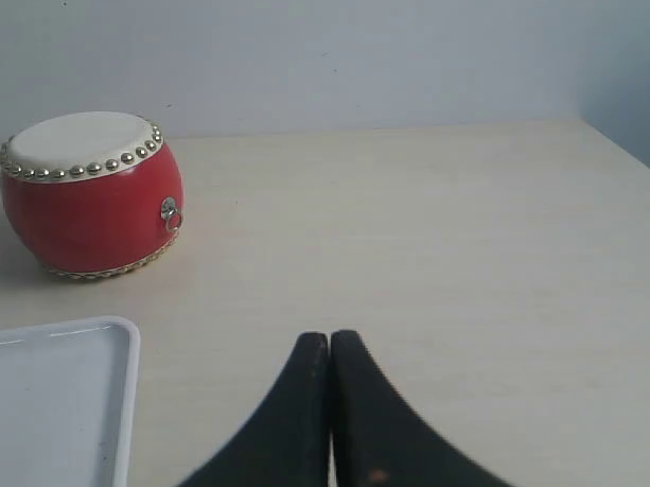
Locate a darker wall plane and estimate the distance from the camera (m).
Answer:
(632, 54), 0.666 m

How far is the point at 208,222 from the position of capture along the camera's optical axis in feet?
1.66

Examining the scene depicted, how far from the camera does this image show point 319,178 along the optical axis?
0.58 meters

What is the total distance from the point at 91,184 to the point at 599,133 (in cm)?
60.6

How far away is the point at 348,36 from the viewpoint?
0.62 meters

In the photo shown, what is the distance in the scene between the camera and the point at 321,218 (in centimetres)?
51.0

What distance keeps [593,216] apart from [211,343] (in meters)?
0.38

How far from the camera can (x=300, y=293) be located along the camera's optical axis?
1.375 feet

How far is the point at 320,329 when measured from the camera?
38.6 cm

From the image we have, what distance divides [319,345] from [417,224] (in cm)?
40.3

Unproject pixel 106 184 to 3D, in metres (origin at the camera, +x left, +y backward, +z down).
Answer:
(0.161, -0.385, -0.044)

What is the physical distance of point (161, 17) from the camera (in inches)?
23.22

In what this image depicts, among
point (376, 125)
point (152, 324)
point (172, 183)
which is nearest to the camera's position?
point (152, 324)

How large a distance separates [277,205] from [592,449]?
1.113 feet

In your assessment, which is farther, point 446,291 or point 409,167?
point 409,167

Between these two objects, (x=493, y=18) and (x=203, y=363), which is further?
(x=493, y=18)

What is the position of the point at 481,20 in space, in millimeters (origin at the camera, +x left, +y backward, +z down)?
(-187, -623, -266)

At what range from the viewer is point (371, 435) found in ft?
0.25
